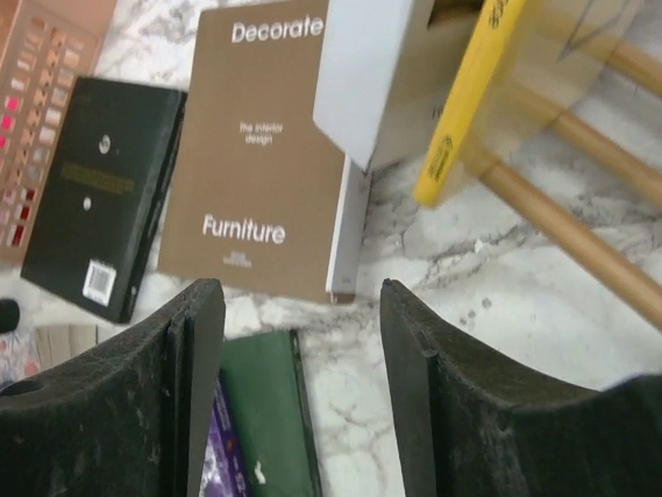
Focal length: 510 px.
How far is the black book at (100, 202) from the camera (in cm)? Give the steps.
Actual size ≈ 21.2 cm
Opposite edges: (73, 303), (134, 84)
Apparent size = sqrt((134 - 73)^2 + (303 - 84)^2) = 227 px
Depth = focal length * actual size / apparent size = 510 * 21.2 / 227 = 47.6 cm
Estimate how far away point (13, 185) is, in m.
0.494
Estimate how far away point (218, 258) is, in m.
0.372
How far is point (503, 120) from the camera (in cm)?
20.4
